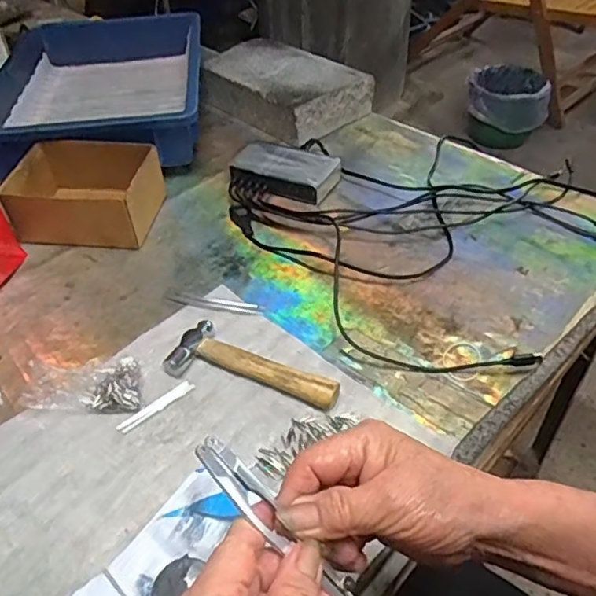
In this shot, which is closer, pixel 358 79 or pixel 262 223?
pixel 262 223

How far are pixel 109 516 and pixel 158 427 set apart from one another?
79 mm

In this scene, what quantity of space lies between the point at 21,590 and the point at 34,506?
6.1cm

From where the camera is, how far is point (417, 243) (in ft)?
2.118

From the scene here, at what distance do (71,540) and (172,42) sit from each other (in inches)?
31.65

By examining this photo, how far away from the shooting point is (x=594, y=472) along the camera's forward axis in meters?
1.011

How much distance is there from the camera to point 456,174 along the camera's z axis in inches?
28.90

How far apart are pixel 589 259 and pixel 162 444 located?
1.530ft

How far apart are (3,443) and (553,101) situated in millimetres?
1682

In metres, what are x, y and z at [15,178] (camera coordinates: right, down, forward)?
(-0.310, -0.131, 0.640)

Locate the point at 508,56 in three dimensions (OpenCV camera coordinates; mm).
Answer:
(763, -877, 2116)

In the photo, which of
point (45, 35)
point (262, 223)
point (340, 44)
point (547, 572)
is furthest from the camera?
point (340, 44)

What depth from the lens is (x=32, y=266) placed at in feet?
2.101

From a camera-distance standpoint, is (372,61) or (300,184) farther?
(372,61)

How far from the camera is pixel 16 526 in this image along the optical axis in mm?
433

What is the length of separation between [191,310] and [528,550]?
15.21 inches

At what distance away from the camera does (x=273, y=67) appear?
2.815 feet

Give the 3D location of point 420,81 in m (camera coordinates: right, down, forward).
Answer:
(0.412, -0.729, 1.963)

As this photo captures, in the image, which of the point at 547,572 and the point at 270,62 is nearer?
the point at 547,572

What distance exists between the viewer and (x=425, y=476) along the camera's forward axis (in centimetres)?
27.7

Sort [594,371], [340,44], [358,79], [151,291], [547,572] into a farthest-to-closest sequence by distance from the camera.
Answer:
[340,44], [594,371], [358,79], [151,291], [547,572]

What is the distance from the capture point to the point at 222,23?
205.7 cm

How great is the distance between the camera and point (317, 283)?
23.66 inches
